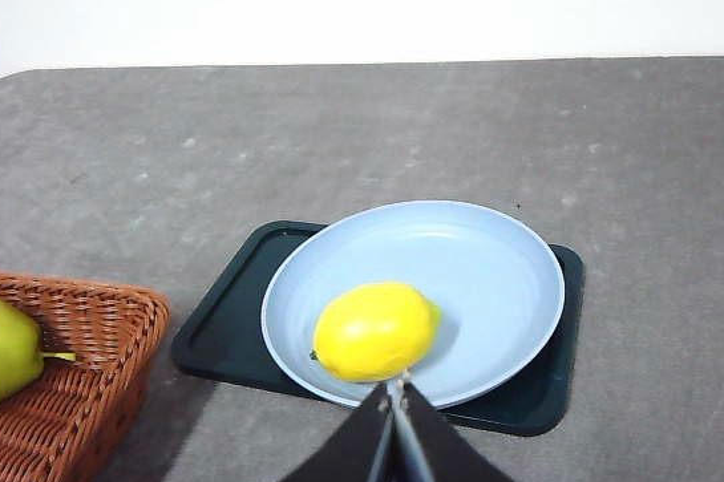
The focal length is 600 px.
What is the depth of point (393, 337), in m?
0.34
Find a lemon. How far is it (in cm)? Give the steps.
Position in the image: (373, 333)
Edges: (314, 331), (436, 331)
Apparent span = 436 - 314 = 122 px
Physical span ~ 7.1 cm
Distance = focal length * physical span / apparent span = 600 * 7.1 / 122 = 34.9 cm
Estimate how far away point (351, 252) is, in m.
0.45
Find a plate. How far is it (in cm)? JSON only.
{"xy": [490, 278], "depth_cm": 41.7}
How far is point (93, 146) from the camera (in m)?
0.69
